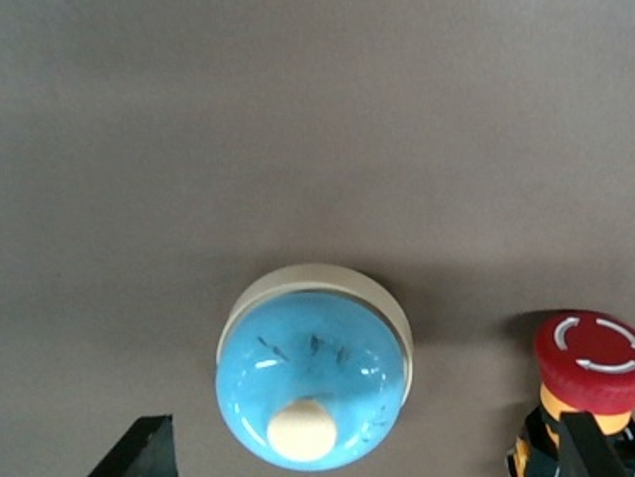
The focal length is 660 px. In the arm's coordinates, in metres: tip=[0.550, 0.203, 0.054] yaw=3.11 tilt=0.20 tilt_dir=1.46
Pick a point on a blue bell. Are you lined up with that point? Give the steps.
Blue bell: pixel (314, 386)
Going straight down, the gripper lands at: (372, 361)
Error right in the picture ~ -0.016 m
Error up in the picture ~ -0.005 m
Picture right, in the arm's axes = (cos(yaw), sin(yaw)) = (cos(3.11), sin(3.11)) = (-1.000, 0.032)
Picture up, in the arm's axes = (-sin(yaw), cos(yaw)) = (-0.032, -1.000)
Move = error right * picture right + error up * picture up = -0.016 * (-1.000, 0.032) + (-0.005) * (-0.032, -1.000) = (0.016, 0.004) m
Target = tip + move = (0.550, 0.203) + (0.016, 0.004) = (0.566, 0.207) m
Length of the move = sqrt(0.016**2 + 0.004**2) = 0.016 m
Lined up (within 0.02 m)? 0.016 < 0.02, so yes
